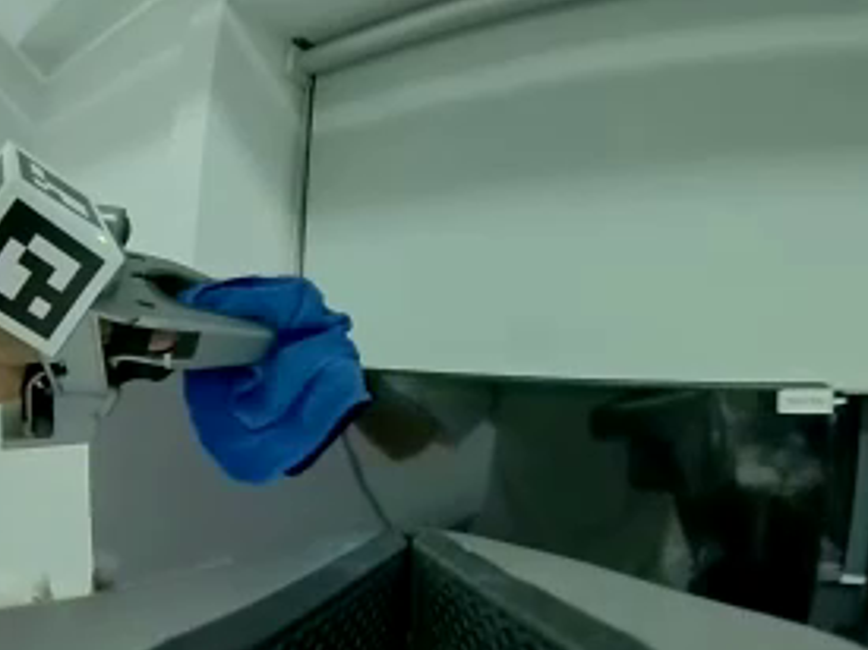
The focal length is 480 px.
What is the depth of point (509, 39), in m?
0.680
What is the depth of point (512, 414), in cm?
24.4
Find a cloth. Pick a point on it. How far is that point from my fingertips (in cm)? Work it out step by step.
Where the fingertips would meet: pixel (381, 531), depth ~ 10.7 cm
Cloth: pixel (273, 380), depth ~ 30.5 cm
Ahead = object depth - fingertip depth = 30.5 - 10.7 = 19.8 cm
Right of the fingertips ~ -8.4 cm
Down from the fingertips ~ -0.5 cm
Straight-line distance = sqrt(ahead**2 + right**2 + down**2) = sqrt(19.8**2 + (-8.4)**2 + (-0.5)**2) = 21.5 cm
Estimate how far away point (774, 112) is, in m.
0.494
